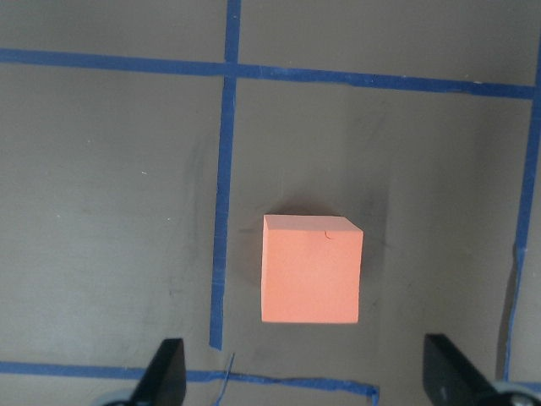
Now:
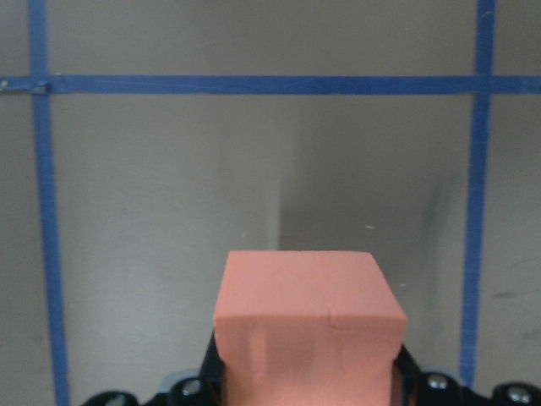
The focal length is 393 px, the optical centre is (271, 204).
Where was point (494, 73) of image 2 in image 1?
[239, 62]
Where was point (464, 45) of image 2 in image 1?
[216, 39]
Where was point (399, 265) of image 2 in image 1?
[168, 204]
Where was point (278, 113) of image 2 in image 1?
[74, 80]
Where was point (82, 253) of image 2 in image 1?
out of view
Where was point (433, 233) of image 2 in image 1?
[193, 180]
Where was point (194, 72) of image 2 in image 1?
[10, 44]
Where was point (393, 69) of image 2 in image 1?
[162, 53]
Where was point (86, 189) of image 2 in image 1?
out of view
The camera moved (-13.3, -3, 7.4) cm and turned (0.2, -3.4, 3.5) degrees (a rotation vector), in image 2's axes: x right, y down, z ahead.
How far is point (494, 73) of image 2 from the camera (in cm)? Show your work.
Same point in image 1: (239, 62)
Lens distortion: small
Corrected for the turn = (239, 62) rotated by (-0.2, 3.4, -3.5) degrees = (254, 66)
Disparity in x = 254 - 494 = -240 px
Pixels from centre = 254 - 271 = -17 px
Depth = (focal length × move right - pixels from centre × move ahead) / disparity = (393 × (-13.3) - (-17) × 7.4) / (-240) = (-5226.9 - (-125.8)) / (-240) = -5101.1 / (-240) = 21.3 cm
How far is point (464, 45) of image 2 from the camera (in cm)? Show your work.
Same point in image 1: (216, 39)
Lens distortion: small
Corrected for the turn = (216, 39) rotated by (-0.2, 3.4, -3.5) degrees = (230, 45)
Disparity in x = 230 - 464 = -234 px
Pixels from centre = 230 - 271 = -41 px
Depth = (focal length × move right - pixels from centre × move ahead) / disparity = (393 × (-13.3) - (-41) × 7.4) / (-234) = (-5226.9 - (-303.4)) / (-234) = -4923.5 / (-234) = 21.0 cm
